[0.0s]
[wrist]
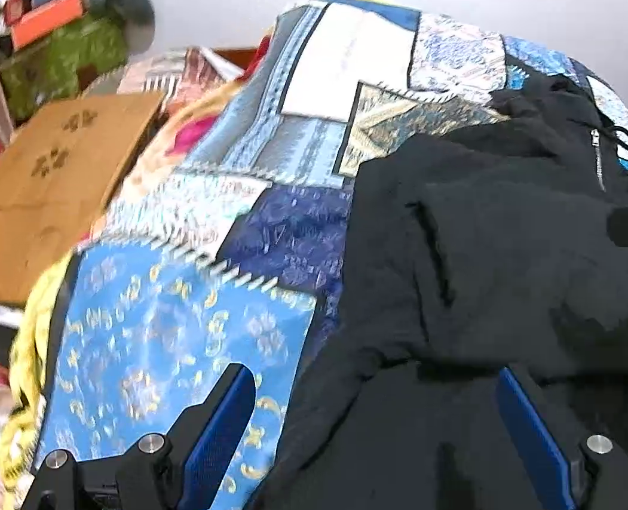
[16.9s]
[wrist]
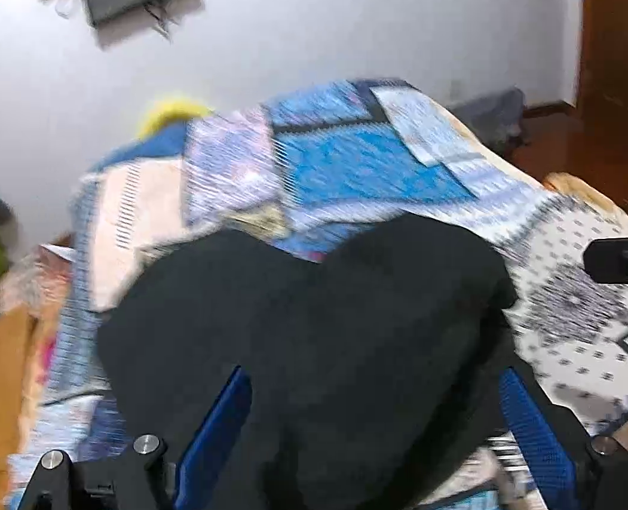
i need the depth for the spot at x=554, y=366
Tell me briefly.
0.224 m, roughly.
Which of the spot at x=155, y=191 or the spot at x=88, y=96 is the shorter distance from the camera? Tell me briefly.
It looks like the spot at x=155, y=191 is nearer.
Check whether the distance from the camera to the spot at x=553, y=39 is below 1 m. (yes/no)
no
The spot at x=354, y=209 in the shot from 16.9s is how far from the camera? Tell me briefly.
Estimated at 0.432 m.
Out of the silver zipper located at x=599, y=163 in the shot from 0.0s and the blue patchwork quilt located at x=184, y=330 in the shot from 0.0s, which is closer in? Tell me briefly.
The blue patchwork quilt is in front.
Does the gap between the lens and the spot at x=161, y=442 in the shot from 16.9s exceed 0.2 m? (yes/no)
no
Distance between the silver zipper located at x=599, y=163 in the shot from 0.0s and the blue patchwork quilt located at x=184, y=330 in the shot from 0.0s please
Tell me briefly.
About 0.441 m, straight-line.
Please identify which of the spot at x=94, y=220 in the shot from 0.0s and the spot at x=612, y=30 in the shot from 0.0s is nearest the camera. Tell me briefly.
The spot at x=94, y=220 in the shot from 0.0s is closer to the camera.
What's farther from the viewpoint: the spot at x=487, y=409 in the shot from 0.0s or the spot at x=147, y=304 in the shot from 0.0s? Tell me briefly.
It's the spot at x=147, y=304 in the shot from 0.0s.
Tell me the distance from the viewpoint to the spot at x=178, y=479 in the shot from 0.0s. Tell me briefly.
Its depth is about 0.065 m.
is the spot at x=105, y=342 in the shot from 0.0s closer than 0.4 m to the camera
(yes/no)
yes
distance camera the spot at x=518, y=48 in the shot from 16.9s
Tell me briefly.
Somewhere near 1.482 m.
